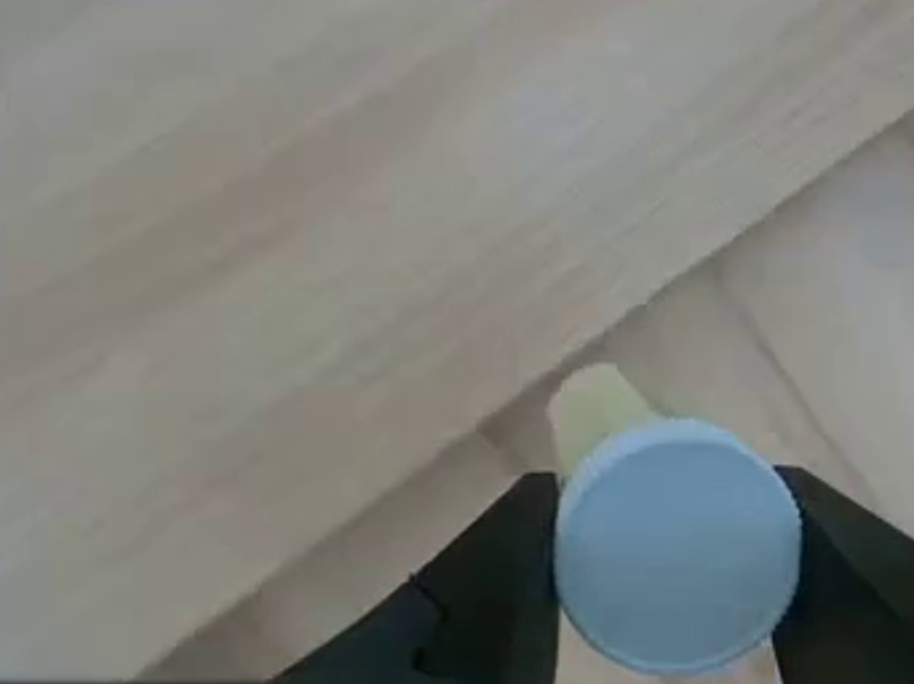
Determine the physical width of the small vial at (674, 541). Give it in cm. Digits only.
2.5
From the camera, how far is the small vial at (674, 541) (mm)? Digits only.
91
